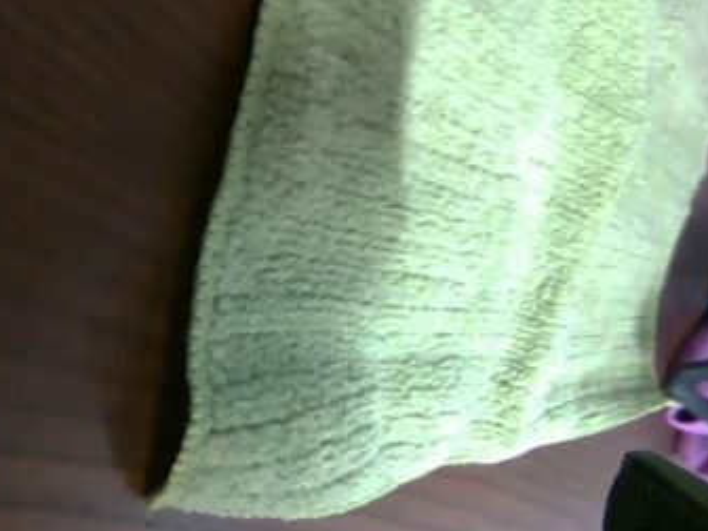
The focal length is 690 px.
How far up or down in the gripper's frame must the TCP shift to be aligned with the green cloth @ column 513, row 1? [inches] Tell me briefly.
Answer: It's 2.1 in up.
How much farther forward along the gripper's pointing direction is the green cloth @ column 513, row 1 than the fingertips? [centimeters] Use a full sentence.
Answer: The along-axis distance from the fingertips to the green cloth @ column 513, row 1 works out to 9.9 cm.
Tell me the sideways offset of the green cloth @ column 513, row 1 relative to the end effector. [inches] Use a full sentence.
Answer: The lateral offset of the green cloth @ column 513, row 1 from the gripper fingertips is 2.1 in right.
